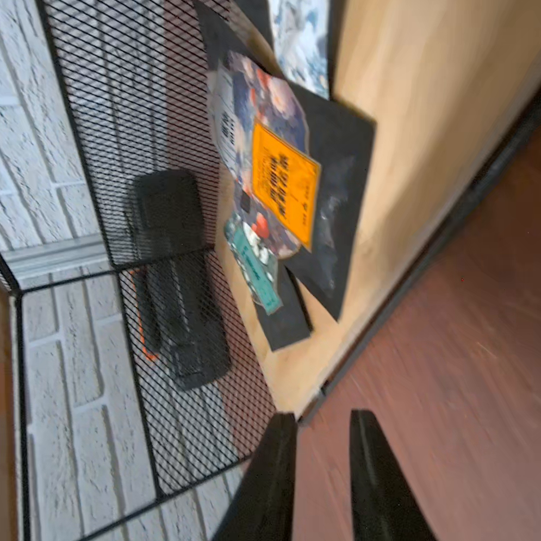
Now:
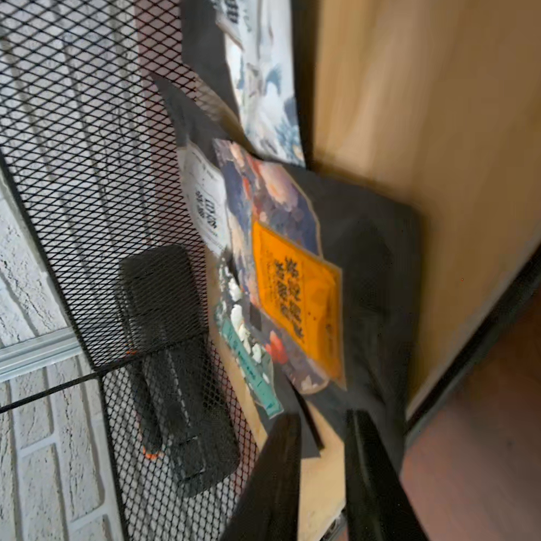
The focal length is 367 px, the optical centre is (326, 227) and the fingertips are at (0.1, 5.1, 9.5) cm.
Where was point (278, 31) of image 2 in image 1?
out of view
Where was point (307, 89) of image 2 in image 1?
[333, 35]
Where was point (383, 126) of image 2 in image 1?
[388, 72]
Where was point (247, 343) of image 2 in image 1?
[256, 247]
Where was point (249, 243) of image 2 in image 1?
[249, 141]
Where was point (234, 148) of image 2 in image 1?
[245, 62]
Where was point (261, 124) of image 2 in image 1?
[294, 55]
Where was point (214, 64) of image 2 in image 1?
out of view
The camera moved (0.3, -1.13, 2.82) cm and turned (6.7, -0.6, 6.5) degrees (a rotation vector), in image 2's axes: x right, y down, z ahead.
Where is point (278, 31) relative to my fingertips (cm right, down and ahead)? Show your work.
Match in image 1: out of view, so can't triangulate
Estimated depth ≈ 8.1 cm
Right of the camera ≈ -1.1 cm
Down from the camera ≈ -4.0 cm
Offset = (right, down, depth) − fingertips = (-1.1, -4.0, 8.1) − (0.1, 5.1, 9.5) = (-1.2, -9.1, -1.4) cm
Between the fingers? no
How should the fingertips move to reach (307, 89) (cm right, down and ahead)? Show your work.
Match in image 1: (333, 35)
Lens distortion: small, but non-square pixels can throw off triangulation
Estimated depth ≈ 9.3 cm
Right of the camera ≈ -0.5 cm
Down from the camera ≈ -3.3 cm
Offset = (right, down, depth) − fingertips = (-0.5, -3.3, 9.3) − (0.1, 5.1, 9.5) = (-0.6, -8.4, -0.2) cm
Between the fingers? no
